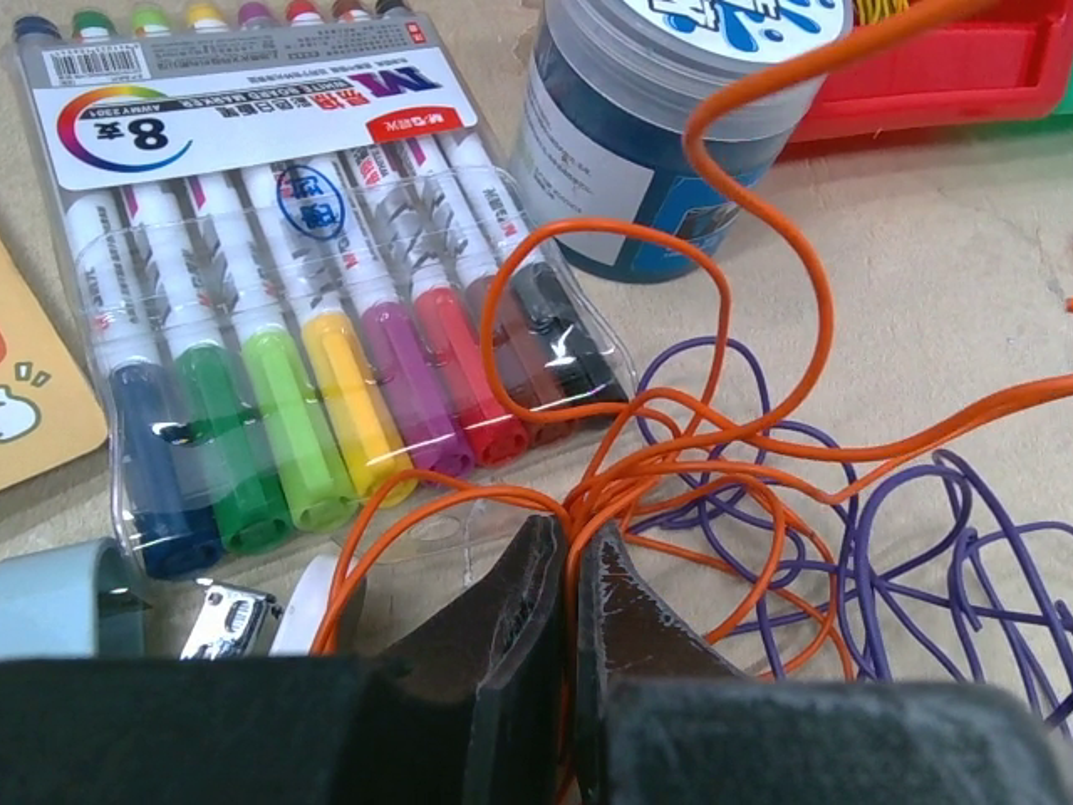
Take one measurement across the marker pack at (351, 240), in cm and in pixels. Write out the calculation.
Actual size ≈ 9.6 cm
Edges: (79, 303), (517, 202)
Size in pixels = √((517 − 79)² + (303 − 202)²) = 449 px
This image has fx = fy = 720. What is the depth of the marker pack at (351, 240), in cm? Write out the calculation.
Distance from the camera = focal length × actual size ÷ size in pixels = 720 × 9.6 ÷ 449 = 15.4 cm
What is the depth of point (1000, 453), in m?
0.204
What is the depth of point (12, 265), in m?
0.143
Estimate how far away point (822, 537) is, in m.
0.174
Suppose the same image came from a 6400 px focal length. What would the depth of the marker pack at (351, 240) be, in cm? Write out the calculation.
Distance from the camera = focal length × actual size ÷ size in pixels = 6400 × 9.6 ÷ 449 = 136.8 cm
